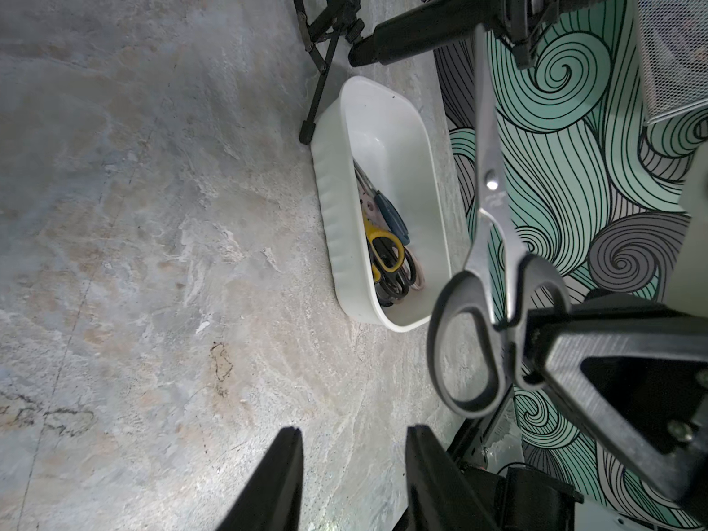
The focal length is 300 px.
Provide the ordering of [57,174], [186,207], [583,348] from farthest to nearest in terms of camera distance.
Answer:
1. [186,207]
2. [57,174]
3. [583,348]

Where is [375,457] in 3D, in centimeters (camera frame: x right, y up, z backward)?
(2.4, -20.6, -34.3)

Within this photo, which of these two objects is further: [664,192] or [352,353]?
[664,192]

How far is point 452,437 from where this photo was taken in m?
0.47

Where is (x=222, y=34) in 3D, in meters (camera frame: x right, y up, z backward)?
(-0.117, 0.192, -0.271)

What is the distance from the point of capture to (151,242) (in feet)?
0.70

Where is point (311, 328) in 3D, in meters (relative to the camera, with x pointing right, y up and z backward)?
(-0.043, -0.059, -0.301)

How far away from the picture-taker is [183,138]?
9.27 inches

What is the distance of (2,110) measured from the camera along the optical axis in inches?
6.59

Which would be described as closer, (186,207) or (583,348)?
(583,348)

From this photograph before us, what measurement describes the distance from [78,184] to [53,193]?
1.3 centimetres

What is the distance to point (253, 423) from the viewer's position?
9.73 inches

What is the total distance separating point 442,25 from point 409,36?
0.097 ft

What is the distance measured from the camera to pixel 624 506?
59.3 cm

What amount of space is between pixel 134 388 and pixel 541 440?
0.79 metres

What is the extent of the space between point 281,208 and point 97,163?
0.14 meters

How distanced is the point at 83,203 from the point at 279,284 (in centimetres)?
14.6

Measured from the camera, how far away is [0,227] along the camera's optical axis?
162 mm

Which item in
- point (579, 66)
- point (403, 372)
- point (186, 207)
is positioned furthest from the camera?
point (579, 66)

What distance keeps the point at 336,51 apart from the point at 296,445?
13.77 inches

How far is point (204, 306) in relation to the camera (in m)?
0.23

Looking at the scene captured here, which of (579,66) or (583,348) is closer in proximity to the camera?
(583,348)

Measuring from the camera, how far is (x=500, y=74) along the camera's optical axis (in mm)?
592
